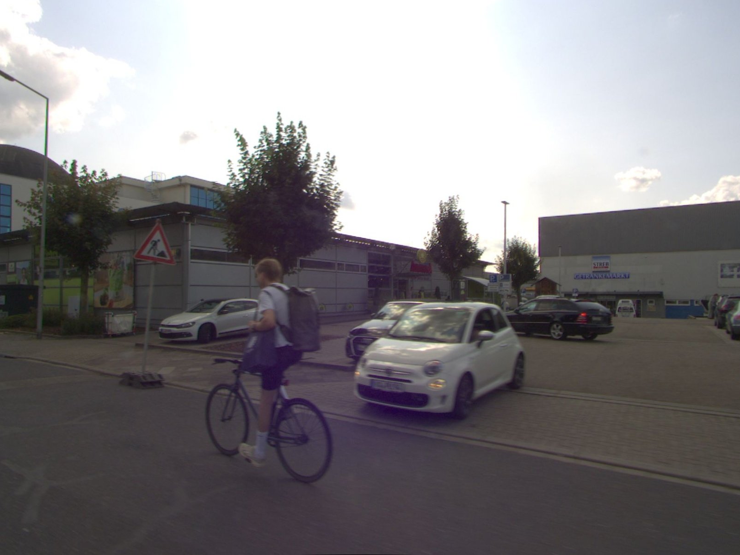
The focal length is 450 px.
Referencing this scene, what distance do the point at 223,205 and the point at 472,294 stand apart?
3077 cm

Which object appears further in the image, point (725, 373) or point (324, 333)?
point (725, 373)

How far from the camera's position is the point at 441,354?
6.06 m

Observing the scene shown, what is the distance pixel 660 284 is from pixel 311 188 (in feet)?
179

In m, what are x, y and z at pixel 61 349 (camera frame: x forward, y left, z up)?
(12.83, 8.94, -2.01)

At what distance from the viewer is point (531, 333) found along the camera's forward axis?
53.8 ft

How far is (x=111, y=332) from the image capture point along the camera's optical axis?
16149mm

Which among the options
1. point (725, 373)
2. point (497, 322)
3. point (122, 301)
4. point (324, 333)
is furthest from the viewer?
point (122, 301)

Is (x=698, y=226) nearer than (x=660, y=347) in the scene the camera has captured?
No

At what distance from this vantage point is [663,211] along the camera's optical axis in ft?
179

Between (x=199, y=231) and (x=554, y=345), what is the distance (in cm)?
1540

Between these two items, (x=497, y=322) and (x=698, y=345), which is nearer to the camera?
(x=497, y=322)

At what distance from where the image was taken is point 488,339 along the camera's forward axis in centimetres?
655

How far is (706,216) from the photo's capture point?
52.6 m

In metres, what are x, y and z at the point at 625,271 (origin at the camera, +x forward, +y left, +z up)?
(56.57, -31.07, 0.70)

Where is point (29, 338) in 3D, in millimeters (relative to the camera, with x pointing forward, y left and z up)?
(15468, 11935, -2062)

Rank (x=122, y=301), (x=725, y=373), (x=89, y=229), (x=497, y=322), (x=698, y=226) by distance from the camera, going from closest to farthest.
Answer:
1. (x=497, y=322)
2. (x=725, y=373)
3. (x=89, y=229)
4. (x=122, y=301)
5. (x=698, y=226)

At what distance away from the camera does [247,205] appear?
12.9m

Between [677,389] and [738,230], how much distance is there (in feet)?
184

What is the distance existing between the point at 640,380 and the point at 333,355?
728 cm

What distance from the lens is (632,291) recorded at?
5609 centimetres

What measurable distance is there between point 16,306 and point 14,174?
25.6 metres

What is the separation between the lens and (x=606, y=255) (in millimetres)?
57665
